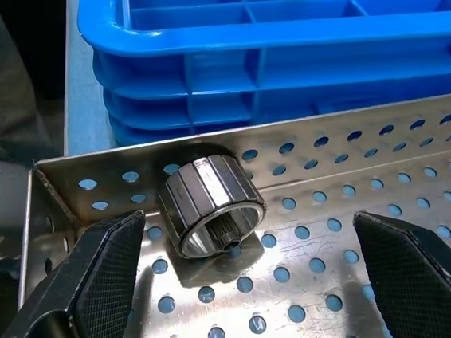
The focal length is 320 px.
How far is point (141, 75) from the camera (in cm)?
11.0
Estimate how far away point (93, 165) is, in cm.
10.1
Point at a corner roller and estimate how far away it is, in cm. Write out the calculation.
Location: (212, 205)
Edge pixels: (168, 230), (251, 180)
Size in the image = sqrt((251 - 168)^2 + (230 - 180)^2) = 97 px
Real size ≈ 3.2 cm
Distance = focal length * real size / size in the image = 320 * 3.2 / 97 = 10.6 cm
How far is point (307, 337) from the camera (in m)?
0.107
